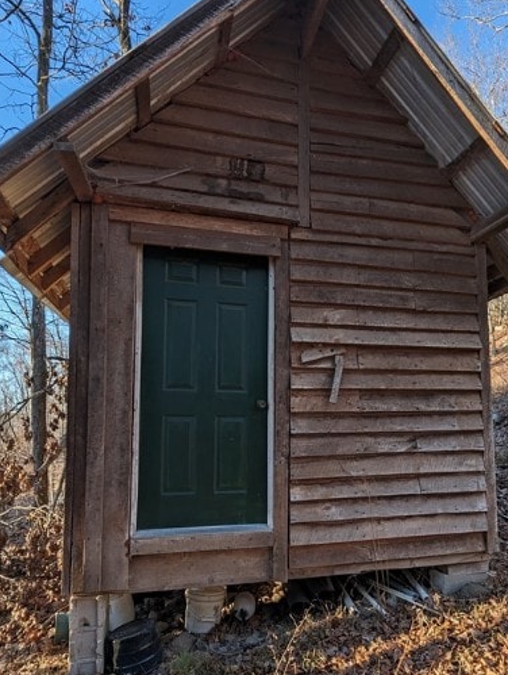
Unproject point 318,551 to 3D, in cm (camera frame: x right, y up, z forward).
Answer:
(51, -172, 387)

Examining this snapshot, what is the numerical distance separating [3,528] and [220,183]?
4158 mm

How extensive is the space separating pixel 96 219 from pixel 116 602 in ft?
9.12

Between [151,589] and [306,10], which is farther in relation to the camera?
[306,10]

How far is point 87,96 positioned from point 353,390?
2753 mm

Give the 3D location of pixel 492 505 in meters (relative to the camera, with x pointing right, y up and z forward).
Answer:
(2.16, -1.51, 4.30)

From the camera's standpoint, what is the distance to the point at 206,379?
398 cm

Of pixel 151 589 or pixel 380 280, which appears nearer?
pixel 151 589

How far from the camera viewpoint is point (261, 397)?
13.3ft

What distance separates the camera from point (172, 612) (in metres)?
4.16

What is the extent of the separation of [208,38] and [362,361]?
8.58 feet

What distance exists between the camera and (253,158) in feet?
14.1

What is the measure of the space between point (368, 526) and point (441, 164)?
3220 mm

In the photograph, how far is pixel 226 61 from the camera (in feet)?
14.2

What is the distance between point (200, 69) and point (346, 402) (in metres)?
2.80

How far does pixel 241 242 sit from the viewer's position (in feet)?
13.7

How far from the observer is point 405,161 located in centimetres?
464

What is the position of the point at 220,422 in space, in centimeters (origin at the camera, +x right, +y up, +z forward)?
(-25, -67, 394)

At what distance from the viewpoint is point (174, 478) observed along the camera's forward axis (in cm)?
378

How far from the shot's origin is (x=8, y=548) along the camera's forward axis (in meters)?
5.65
